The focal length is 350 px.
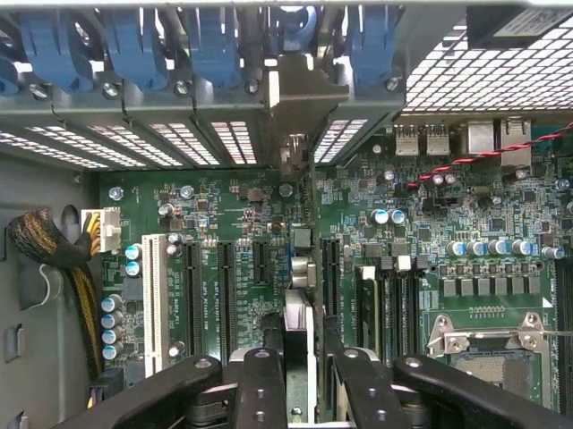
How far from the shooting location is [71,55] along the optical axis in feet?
0.29

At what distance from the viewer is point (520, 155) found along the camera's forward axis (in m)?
0.19

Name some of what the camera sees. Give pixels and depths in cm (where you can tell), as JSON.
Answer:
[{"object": "motherboard", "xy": [224, 205], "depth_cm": 21.1}, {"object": "gpu", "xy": [300, 305]}, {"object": "blue retaining clips", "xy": [215, 44], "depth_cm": 8.8}]

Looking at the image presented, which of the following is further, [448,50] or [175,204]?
[175,204]

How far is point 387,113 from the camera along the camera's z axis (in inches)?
4.44

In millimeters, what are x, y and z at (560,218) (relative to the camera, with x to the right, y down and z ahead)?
(171, 0, 217)

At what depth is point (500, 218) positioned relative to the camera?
21.6 cm

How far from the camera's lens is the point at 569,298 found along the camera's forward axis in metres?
0.21

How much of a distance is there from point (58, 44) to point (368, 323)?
182 millimetres

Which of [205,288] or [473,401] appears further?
[205,288]

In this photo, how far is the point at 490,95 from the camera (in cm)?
15.7

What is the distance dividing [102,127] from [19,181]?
6.8cm

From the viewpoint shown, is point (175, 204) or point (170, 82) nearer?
point (170, 82)

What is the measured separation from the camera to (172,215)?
210 millimetres

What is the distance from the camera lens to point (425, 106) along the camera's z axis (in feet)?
0.56

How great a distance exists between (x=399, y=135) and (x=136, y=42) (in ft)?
0.49

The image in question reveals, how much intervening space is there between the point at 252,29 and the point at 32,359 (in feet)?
0.56

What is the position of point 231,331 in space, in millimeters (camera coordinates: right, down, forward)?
(-32, 67, 209)
